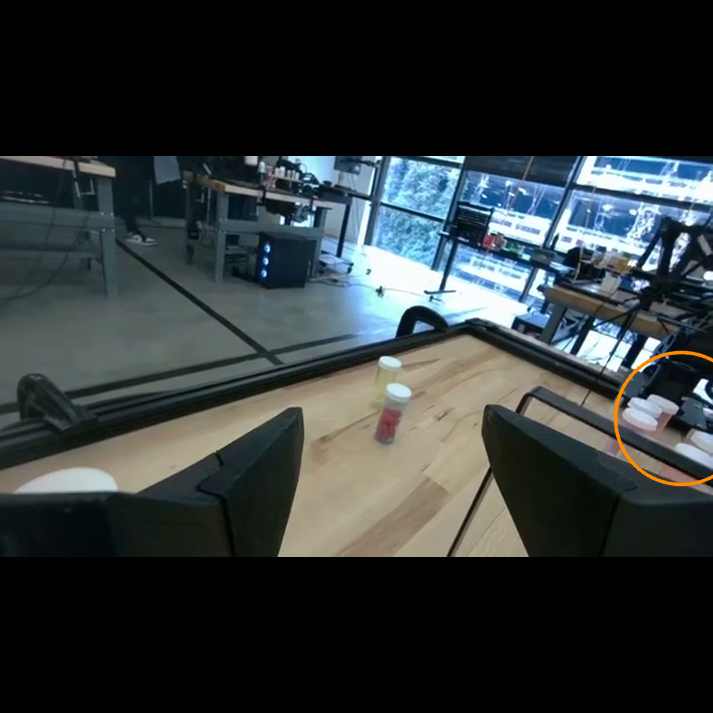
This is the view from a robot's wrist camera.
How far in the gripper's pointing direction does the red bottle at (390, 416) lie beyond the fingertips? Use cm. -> 23.7 centimetres.
